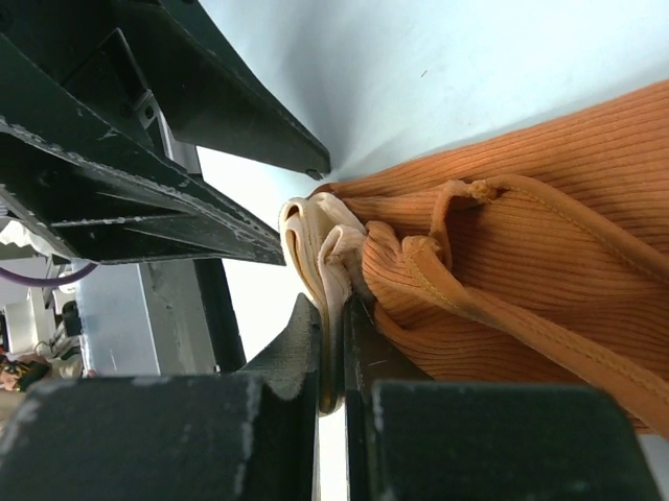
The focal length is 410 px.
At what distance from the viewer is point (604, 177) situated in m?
0.096

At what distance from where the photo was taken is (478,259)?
118 millimetres

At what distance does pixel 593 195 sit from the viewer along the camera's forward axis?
98 millimetres

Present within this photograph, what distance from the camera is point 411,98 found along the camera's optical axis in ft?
0.474

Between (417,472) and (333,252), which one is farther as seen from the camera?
(333,252)

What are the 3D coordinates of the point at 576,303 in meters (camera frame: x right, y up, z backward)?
(0.061, -0.013, -0.100)

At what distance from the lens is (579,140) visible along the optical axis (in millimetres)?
99

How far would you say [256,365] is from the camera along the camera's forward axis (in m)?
0.080

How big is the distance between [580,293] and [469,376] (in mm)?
36

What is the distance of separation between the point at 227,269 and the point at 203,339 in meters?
0.069

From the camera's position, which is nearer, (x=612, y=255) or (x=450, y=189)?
(x=612, y=255)

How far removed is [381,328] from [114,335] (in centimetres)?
48.7

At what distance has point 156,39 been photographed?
15.2 cm

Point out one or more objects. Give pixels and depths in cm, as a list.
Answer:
- ribbed orange cloth [544,230]: 10.6 cm

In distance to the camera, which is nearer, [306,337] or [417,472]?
[417,472]

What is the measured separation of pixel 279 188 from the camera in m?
0.211

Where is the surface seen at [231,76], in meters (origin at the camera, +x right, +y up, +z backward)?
(-0.039, 0.067, -0.156)
